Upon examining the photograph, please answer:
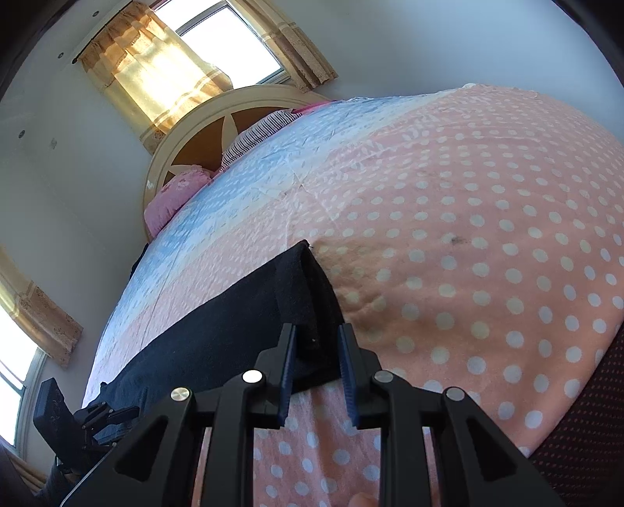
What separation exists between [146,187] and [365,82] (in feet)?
6.680

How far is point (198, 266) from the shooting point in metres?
0.418

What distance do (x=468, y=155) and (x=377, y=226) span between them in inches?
4.64

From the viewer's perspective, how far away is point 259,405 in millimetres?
68

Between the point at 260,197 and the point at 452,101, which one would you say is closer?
the point at 452,101

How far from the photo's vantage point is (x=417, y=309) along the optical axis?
0.417ft

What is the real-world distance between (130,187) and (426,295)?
7.818ft

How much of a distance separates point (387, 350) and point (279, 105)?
1.914 m

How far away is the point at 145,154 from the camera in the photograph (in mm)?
1484

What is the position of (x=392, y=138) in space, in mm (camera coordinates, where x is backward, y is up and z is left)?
(-289, 183, -110)

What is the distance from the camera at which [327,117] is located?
2.521 feet

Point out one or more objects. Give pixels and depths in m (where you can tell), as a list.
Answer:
- cream headboard (187,155): 1.561 m
- pants (218,332)

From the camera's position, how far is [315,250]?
20.9cm

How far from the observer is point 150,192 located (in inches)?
64.32

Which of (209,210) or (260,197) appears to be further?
(209,210)

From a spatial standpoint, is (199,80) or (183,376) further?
(199,80)

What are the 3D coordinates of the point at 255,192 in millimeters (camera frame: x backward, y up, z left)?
(-538, 182, 141)

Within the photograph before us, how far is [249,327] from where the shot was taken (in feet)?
0.598
